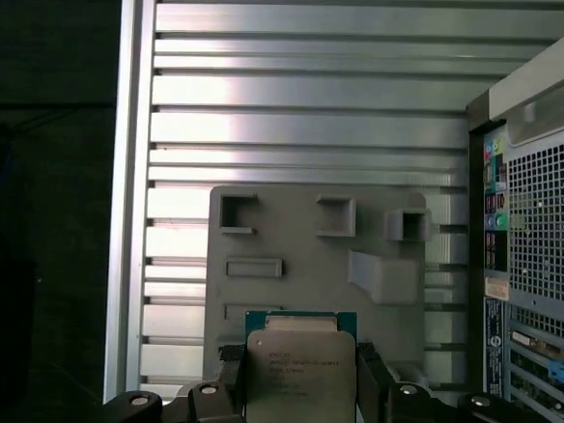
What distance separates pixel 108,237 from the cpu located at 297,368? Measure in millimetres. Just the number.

1236

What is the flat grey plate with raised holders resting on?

It is resting on a ridged silver metal surface.

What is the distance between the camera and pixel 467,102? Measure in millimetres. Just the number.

401

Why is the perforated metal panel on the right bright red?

It isn't red; it's grey.

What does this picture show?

A gripper holds a computer chip with a metal lid above a grey plate with raised holders on a ridged metal surface, with a computer case at the right.

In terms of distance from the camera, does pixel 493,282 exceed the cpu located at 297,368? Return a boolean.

True

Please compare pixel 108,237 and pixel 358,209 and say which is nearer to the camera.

pixel 358,209

